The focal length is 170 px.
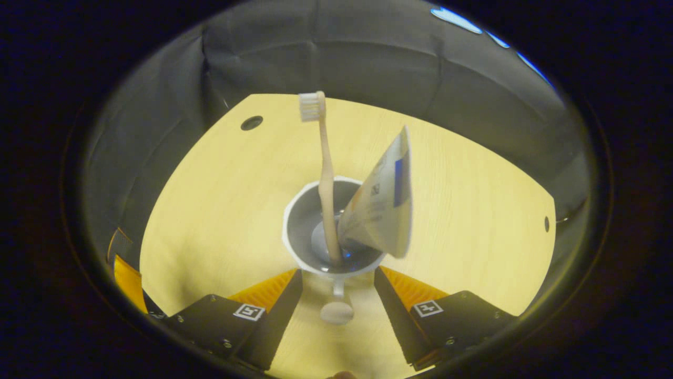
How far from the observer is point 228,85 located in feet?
1.249

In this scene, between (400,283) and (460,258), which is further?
(460,258)

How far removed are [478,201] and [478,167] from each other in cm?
10.7

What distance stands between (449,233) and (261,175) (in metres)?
0.346

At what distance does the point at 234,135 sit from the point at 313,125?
19.8 cm

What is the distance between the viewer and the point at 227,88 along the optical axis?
1.285 feet

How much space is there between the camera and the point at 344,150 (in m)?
0.304

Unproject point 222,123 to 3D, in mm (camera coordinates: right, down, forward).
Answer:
(-331, -230, 364)

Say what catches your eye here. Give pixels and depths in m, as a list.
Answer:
- light wooden desktop (221, 210): 0.250 m

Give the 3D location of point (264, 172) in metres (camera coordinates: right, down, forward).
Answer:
(-0.132, -0.044, 0.284)

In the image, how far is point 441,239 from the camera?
0.748 ft

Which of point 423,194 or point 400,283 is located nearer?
point 400,283

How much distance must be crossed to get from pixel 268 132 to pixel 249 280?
33.1 cm

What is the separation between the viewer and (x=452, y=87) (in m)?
0.239

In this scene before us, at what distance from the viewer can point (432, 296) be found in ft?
0.260

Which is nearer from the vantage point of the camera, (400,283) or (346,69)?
(400,283)

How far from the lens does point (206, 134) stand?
35.0 cm

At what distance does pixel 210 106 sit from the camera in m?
0.427
